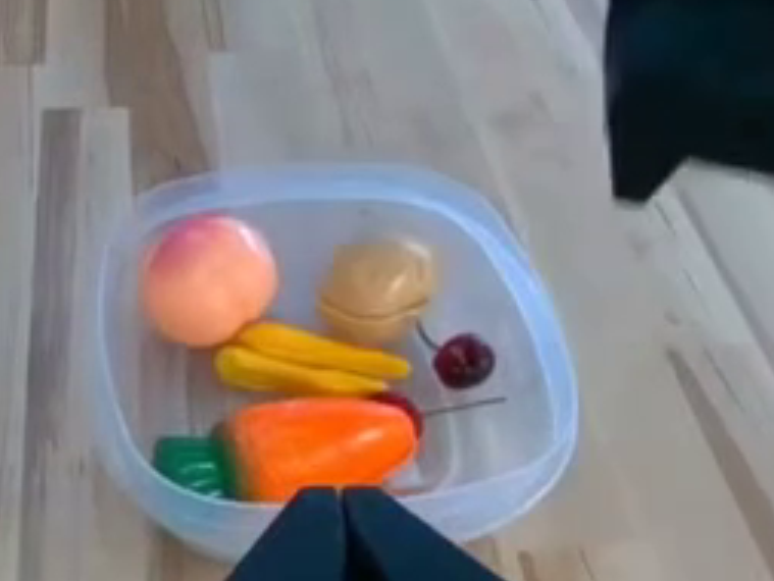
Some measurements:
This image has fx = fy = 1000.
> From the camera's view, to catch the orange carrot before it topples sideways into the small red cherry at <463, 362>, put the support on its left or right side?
right
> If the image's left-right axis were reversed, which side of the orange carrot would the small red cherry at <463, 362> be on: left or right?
left
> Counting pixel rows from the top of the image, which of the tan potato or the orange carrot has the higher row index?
the orange carrot
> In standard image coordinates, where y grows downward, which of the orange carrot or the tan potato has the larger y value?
the orange carrot
